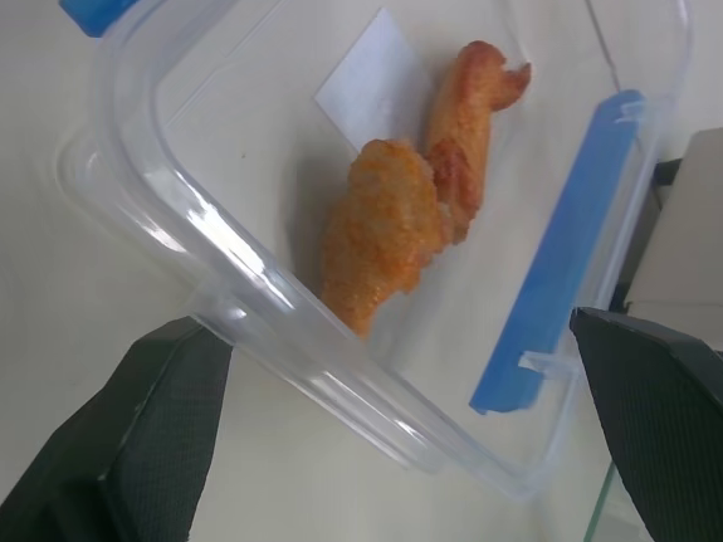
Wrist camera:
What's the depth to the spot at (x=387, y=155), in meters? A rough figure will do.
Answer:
About 0.14 m from the camera.
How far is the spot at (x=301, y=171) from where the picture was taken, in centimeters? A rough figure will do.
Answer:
Around 15 cm.
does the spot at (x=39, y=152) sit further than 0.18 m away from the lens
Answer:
no
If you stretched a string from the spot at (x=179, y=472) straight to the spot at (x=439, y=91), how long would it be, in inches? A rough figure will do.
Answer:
6 in or so.
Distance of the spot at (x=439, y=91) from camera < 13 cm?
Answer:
no
